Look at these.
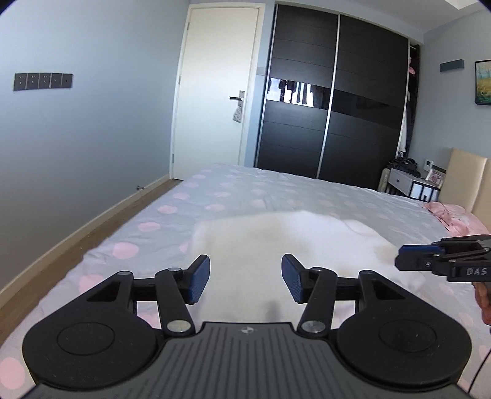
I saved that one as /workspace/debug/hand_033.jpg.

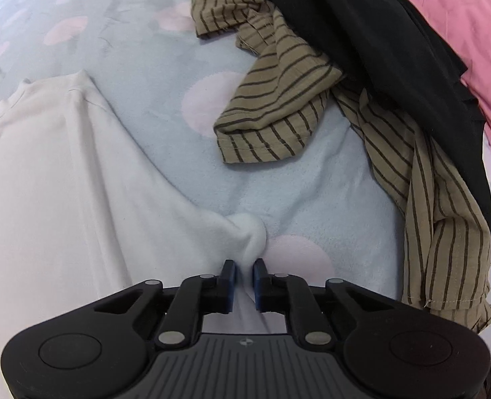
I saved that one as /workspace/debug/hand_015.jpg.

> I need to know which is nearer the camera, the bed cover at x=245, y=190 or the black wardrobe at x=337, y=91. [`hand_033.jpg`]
the bed cover
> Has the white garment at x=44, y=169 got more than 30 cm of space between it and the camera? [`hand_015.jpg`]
no
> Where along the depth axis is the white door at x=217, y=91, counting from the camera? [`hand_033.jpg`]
roughly 226 cm
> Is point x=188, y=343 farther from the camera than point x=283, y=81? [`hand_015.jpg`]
no
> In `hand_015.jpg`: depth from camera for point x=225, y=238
roughly 15 cm
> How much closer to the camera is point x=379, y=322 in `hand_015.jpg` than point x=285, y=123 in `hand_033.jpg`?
227 cm
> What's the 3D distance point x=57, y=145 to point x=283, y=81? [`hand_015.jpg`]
roughly 19 cm
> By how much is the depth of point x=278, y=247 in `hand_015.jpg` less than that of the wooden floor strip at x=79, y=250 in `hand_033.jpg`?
102 cm
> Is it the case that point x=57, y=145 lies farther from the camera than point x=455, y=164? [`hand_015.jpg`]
yes
